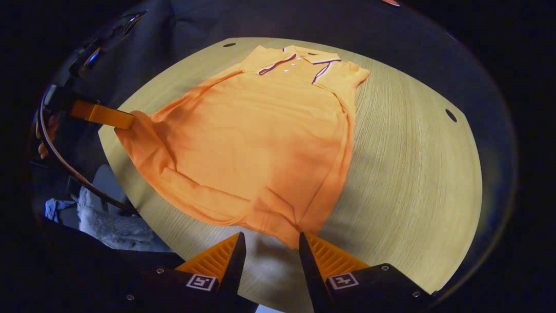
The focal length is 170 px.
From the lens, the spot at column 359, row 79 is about 295 millimetres away.
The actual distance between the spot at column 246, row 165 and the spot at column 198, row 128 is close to 115 millimetres.
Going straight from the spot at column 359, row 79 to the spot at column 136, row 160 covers 451 millimetres.
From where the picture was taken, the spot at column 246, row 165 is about 194 millimetres away.
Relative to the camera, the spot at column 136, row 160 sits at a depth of 174 millimetres.
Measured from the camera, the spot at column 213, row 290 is 48 millimetres away.
